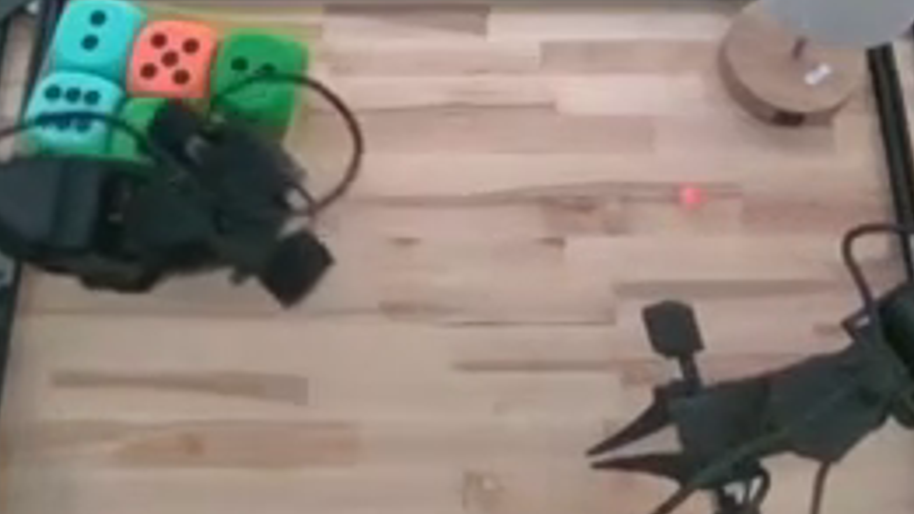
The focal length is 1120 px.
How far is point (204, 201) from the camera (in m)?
0.73
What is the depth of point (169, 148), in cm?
89.1
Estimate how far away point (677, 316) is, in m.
0.79
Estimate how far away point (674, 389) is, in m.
0.79
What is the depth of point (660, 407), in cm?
77.9
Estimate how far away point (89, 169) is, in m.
0.75
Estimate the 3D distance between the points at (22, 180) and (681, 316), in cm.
45.9
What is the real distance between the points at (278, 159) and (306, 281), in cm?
10.2
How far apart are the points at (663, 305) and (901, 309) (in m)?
0.16
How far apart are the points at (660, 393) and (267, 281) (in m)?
0.31
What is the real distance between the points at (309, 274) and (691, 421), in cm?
30.5
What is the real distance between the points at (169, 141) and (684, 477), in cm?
46.3
